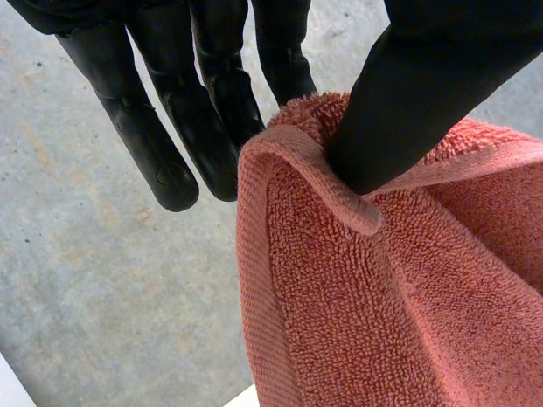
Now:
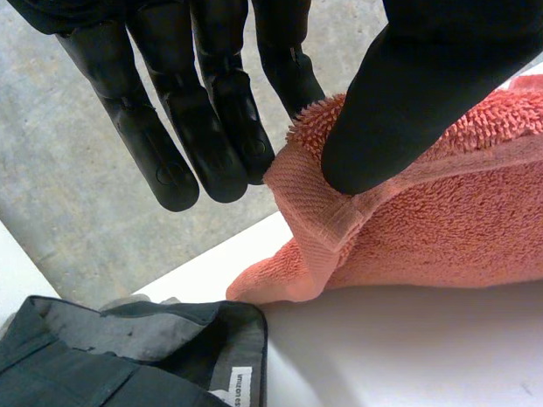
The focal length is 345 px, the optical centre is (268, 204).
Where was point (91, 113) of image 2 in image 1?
[119, 286]
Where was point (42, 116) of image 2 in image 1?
[76, 294]
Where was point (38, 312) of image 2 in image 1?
out of view
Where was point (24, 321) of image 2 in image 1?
out of view
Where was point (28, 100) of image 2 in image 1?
[65, 281]
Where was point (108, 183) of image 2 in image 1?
[133, 348]
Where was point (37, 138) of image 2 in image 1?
[70, 314]
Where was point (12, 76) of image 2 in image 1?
[54, 263]
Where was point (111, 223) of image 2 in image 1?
[134, 386]
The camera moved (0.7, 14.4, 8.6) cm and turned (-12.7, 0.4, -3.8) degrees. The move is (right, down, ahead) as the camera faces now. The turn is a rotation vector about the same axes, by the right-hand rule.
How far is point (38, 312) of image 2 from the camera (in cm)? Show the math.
Match in image 1: out of view, so can't triangulate
Depth ≈ 33.4 cm
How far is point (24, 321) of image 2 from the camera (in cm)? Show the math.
Match in image 1: out of view, so can't triangulate
Depth ≈ 31.6 cm
